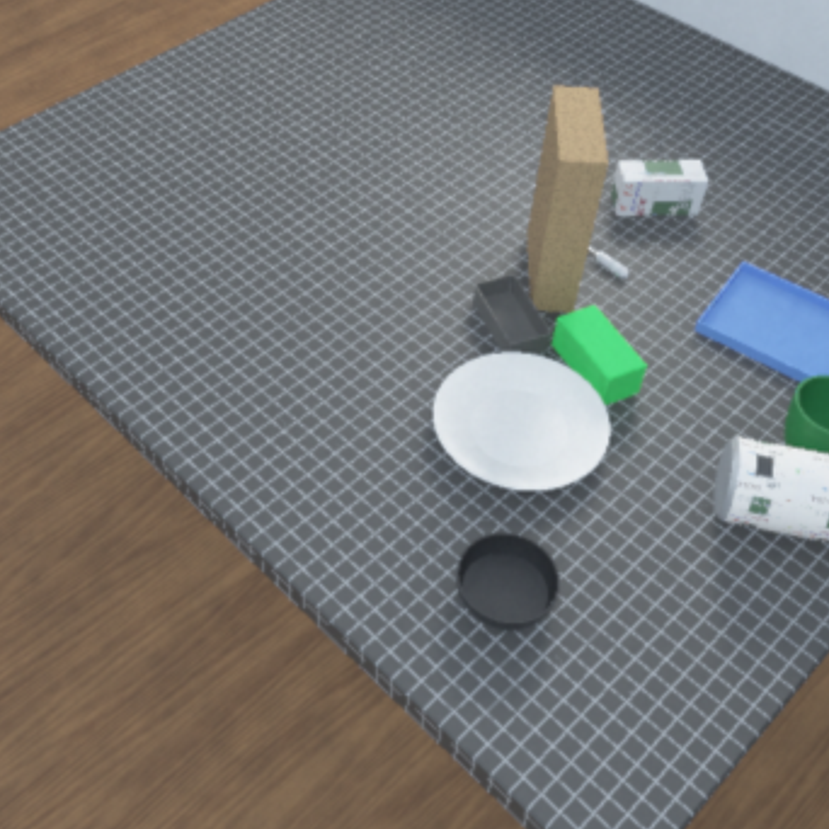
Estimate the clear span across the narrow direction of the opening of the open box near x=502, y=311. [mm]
38 mm.
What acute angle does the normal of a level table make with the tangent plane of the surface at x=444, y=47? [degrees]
90 deg.
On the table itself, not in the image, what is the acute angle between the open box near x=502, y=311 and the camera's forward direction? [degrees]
26 deg.
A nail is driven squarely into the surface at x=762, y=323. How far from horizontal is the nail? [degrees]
90 deg.
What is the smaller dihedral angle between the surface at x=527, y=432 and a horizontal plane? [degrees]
0 deg.
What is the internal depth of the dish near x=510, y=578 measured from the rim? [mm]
20 mm.
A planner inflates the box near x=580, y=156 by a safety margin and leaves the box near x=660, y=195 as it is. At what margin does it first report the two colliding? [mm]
63 mm.
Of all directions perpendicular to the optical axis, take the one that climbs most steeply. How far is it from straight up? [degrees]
51 deg.
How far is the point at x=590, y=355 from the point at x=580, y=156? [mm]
169 mm.
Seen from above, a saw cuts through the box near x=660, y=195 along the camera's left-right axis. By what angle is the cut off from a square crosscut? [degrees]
82 deg.
